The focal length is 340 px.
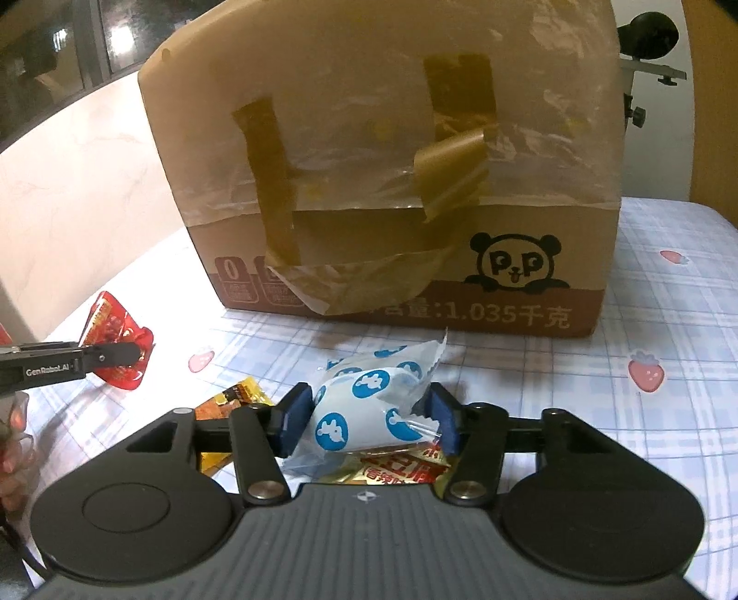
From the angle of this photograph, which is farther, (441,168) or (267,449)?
(441,168)

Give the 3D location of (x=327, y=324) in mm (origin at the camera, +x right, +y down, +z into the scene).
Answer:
(-30, 13, 244)

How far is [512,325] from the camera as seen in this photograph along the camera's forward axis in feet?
0.62

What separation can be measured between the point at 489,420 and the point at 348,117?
0.14 meters

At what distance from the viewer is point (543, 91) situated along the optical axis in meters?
0.11

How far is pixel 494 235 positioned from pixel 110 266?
4.013ft

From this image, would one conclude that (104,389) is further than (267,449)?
Yes

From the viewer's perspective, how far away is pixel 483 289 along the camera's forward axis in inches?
7.19

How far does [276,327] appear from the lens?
0.841 ft

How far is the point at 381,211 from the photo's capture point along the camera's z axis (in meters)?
0.17

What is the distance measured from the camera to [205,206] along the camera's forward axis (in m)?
0.22

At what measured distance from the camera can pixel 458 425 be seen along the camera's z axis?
0.09 metres

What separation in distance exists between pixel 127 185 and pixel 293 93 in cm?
108.3

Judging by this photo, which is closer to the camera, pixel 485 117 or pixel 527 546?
pixel 527 546

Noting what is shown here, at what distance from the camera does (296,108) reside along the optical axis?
151 millimetres

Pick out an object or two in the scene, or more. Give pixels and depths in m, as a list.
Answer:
- white bunny packet [369,406]: 0.115 m
- cardboard box [383,184]: 0.161 m

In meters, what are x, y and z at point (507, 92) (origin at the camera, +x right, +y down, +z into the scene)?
(0.058, -0.089, 0.115)

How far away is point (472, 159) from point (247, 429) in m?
0.12
